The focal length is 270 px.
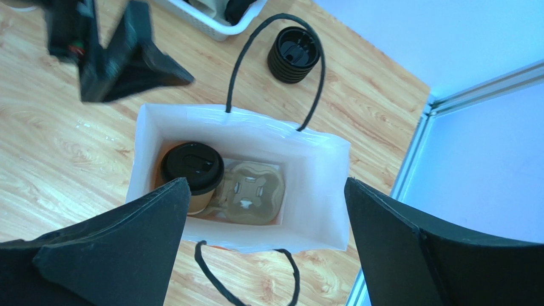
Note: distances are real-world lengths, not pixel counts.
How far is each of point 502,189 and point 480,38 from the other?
285mm

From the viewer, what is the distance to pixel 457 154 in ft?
1.923

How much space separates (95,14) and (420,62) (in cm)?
66.1

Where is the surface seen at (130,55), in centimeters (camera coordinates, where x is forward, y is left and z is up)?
(16.0, 8.1, 5.7)

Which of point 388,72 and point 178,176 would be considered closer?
point 178,176

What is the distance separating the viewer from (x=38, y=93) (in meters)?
0.454

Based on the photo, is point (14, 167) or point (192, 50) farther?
point (192, 50)

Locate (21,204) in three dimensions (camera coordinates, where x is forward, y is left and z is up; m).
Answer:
(0.425, 0.387, -0.082)

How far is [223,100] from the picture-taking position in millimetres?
537

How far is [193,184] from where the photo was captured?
372 mm

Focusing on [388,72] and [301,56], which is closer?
[301,56]

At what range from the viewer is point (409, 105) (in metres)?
0.656

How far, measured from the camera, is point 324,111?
0.592 meters

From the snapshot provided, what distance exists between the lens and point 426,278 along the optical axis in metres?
0.073

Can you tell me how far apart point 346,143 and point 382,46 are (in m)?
0.467

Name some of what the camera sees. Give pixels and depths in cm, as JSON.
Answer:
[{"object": "open orange bag", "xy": [313, 191], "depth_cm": 36.7}, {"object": "cardboard carrier", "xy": [250, 192], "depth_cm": 51.3}, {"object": "takeout coffee", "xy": [191, 167], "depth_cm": 38.3}]

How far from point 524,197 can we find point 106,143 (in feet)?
2.252

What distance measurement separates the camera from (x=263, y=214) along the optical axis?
0.488 metres
